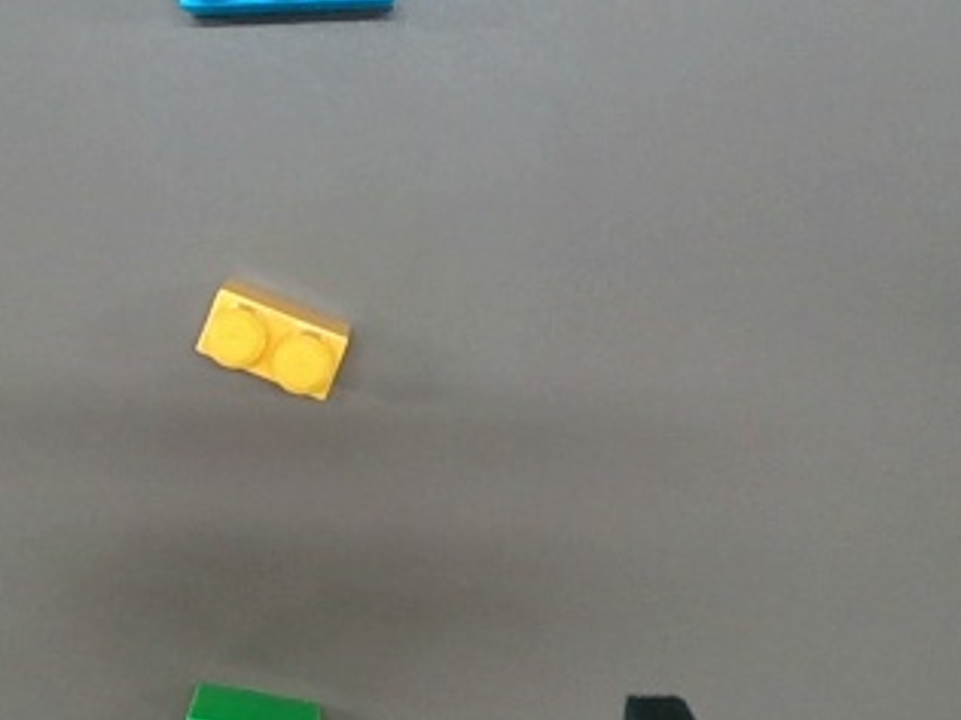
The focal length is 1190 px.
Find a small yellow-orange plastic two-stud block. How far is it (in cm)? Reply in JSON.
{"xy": [260, 334], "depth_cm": 52.0}
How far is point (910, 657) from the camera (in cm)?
58.6
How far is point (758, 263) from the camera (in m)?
0.564
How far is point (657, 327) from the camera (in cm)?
56.8
